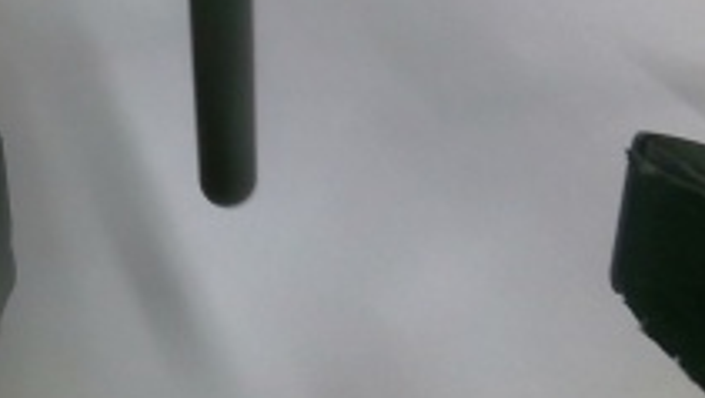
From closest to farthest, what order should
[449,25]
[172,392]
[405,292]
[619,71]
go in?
[172,392] → [405,292] → [619,71] → [449,25]

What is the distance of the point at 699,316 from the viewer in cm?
9.0

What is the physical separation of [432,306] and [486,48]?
120 millimetres

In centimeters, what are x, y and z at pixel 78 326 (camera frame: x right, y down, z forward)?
(-7.5, 3.5, 19.4)

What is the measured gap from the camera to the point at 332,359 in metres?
0.19

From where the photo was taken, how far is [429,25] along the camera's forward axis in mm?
291

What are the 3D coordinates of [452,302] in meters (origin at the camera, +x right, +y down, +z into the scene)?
(0.026, 0.027, 0.203)

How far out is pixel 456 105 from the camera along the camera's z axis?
0.844 ft

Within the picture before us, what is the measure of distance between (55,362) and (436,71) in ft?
0.54

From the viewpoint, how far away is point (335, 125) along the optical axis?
250mm

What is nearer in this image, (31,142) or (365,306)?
(365,306)

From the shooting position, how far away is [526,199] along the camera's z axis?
0.23 m

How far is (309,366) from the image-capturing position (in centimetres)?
18.9

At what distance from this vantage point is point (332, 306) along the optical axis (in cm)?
20.1

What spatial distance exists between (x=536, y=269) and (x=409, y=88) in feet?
0.28

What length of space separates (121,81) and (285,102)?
65mm

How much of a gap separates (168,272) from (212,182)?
0.250 feet

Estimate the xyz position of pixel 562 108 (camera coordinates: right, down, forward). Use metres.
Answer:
(0.070, -0.031, 0.256)

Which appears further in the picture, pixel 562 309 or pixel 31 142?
pixel 31 142

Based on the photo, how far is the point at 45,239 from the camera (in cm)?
21.4

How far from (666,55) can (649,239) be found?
204 millimetres

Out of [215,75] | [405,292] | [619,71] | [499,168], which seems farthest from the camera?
[619,71]

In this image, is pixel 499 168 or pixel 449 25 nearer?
pixel 499 168
